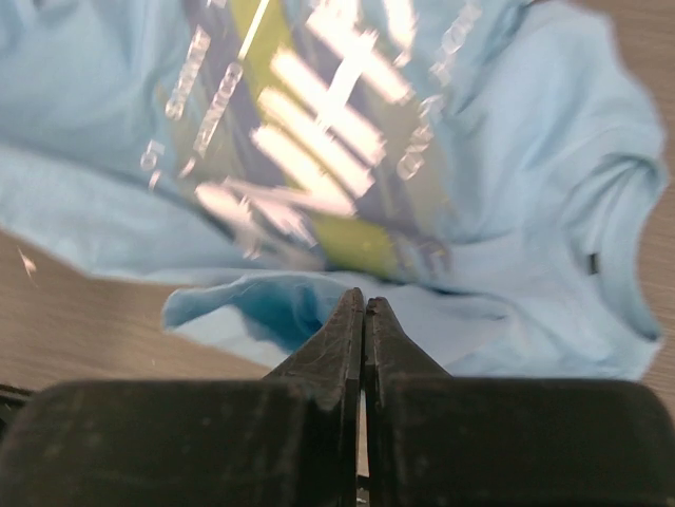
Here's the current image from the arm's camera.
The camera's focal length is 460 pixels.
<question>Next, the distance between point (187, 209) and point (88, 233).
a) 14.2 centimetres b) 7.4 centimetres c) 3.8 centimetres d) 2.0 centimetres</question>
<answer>b)</answer>
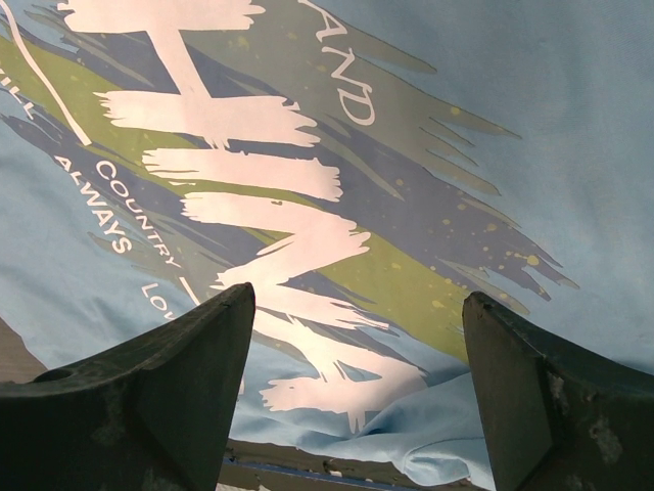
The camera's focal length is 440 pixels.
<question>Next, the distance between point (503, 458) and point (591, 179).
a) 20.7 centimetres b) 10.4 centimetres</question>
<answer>b)</answer>
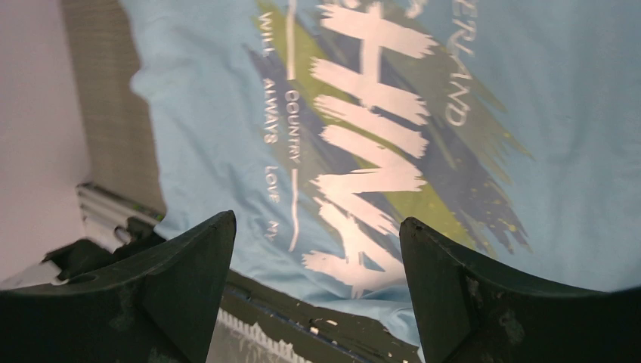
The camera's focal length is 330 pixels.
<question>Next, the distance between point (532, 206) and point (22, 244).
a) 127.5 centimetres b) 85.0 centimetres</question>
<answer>b)</answer>
